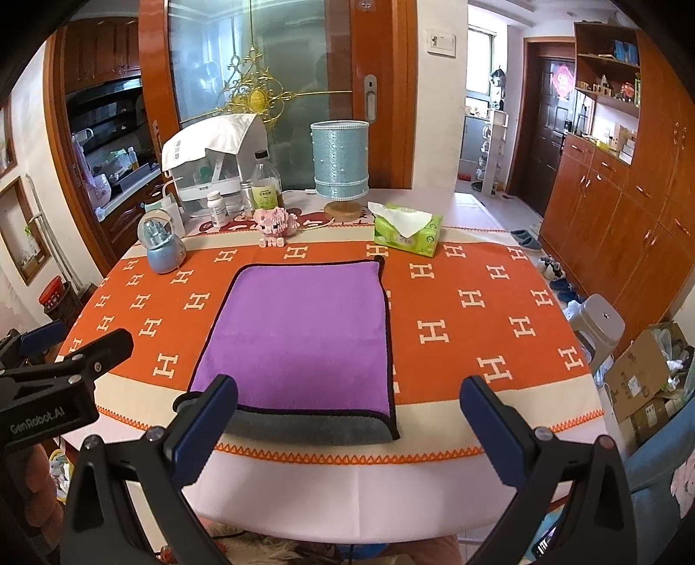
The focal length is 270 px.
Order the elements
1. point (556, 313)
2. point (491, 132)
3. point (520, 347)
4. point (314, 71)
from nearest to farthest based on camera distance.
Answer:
point (520, 347) < point (556, 313) < point (314, 71) < point (491, 132)

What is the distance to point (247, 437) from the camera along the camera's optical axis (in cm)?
29.0

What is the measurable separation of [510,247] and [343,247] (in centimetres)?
42.0

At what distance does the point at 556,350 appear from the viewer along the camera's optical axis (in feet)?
1.168

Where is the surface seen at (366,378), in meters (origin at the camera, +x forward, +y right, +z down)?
(0.349, 0.024, 0.107)

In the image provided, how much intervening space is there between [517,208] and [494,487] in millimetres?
3081

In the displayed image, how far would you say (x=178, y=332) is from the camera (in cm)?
41.4

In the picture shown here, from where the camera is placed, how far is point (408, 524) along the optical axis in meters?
0.211

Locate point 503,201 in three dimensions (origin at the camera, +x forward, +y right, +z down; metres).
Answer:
(2.571, 1.806, -1.128)

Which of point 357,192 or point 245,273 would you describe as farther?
point 357,192

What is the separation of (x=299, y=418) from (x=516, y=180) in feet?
11.666

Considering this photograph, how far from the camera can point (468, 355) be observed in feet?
1.211

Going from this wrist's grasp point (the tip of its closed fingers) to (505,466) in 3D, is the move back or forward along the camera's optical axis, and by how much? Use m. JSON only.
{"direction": "back", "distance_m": 0.062}

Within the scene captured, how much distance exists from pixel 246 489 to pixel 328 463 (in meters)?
0.107

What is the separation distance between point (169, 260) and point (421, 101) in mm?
824

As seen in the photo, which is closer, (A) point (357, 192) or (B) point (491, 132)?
(A) point (357, 192)

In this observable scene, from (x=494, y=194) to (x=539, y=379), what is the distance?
3123mm

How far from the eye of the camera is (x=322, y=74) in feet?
1.938

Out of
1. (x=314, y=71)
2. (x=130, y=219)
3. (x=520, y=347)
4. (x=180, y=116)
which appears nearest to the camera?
(x=520, y=347)

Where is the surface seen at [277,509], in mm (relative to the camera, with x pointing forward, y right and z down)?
(227, -81, 242)

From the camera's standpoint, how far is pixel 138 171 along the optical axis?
1.291m

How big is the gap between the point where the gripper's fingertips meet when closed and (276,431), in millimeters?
216

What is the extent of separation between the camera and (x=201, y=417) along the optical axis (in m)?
0.080

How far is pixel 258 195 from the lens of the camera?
589 mm

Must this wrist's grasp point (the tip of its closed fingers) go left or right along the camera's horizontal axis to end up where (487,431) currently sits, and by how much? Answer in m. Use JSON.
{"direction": "right", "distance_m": 0.053}

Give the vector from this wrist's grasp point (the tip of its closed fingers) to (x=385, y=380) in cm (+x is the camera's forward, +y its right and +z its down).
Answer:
(21.6, 4.9, 7.3)
